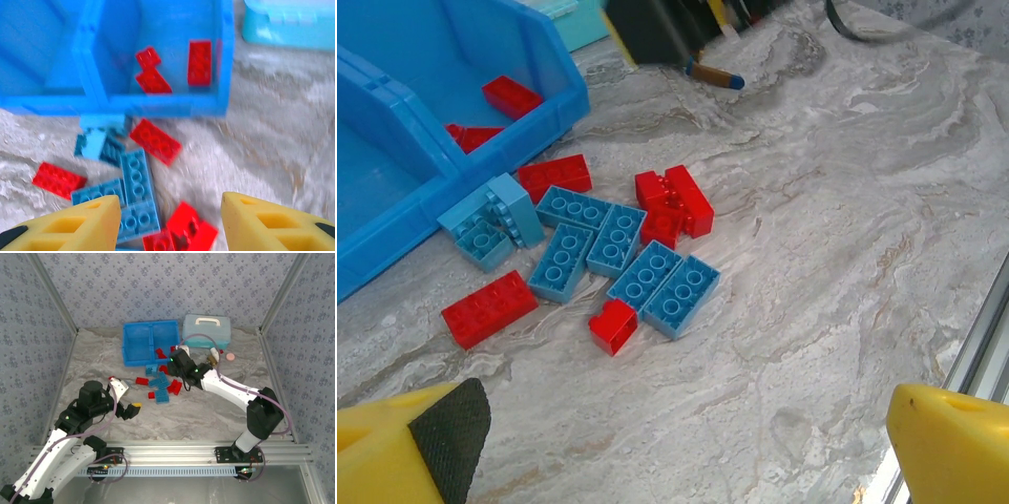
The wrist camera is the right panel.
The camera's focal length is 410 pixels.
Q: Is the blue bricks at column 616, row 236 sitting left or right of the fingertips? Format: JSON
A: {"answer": "left"}
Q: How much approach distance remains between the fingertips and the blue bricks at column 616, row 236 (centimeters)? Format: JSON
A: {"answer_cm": 26.3}
